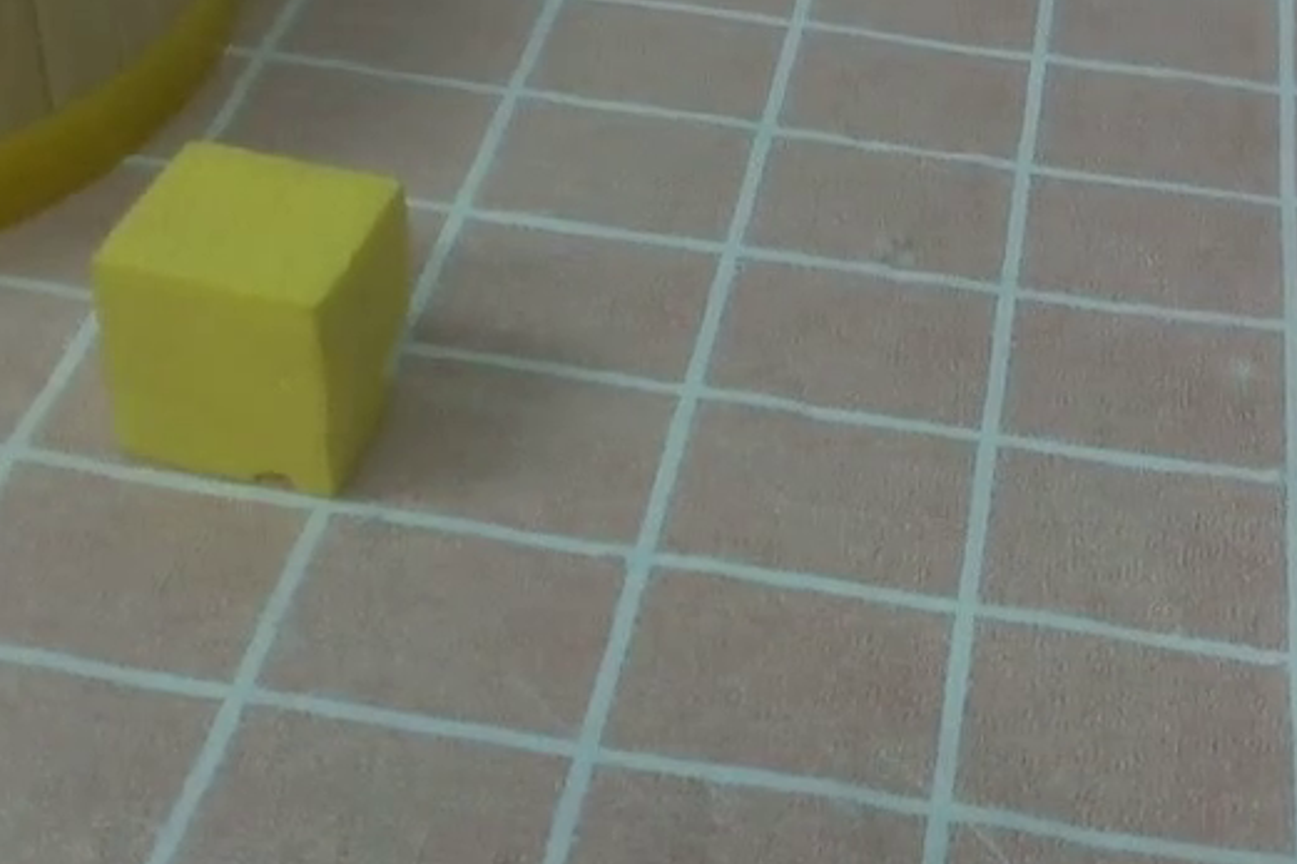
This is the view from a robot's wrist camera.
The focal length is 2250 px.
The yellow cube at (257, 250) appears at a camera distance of 31.8 centimetres.
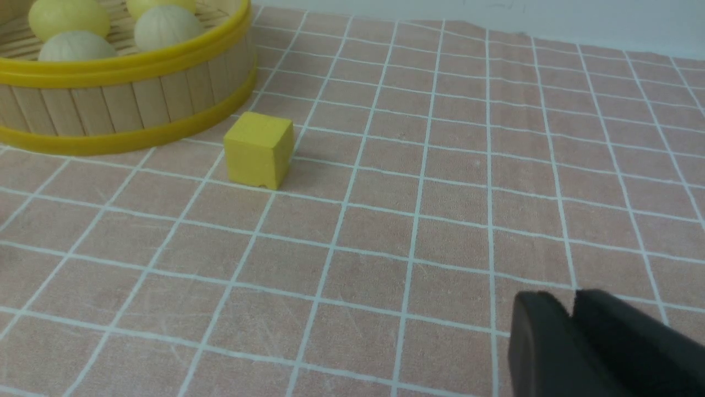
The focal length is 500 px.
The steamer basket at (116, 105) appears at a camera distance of 33.1 centimetres.
